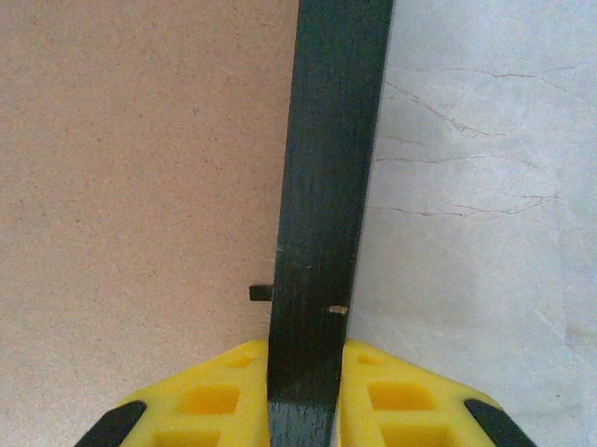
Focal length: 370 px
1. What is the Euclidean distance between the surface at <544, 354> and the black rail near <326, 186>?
7.7 centimeters.
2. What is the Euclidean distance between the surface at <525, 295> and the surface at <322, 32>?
8.4 centimeters.
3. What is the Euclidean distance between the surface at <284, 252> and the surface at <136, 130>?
6.5 centimeters.
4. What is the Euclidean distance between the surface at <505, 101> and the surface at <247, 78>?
6.7 centimeters.
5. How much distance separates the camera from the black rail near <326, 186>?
8.0 centimeters.
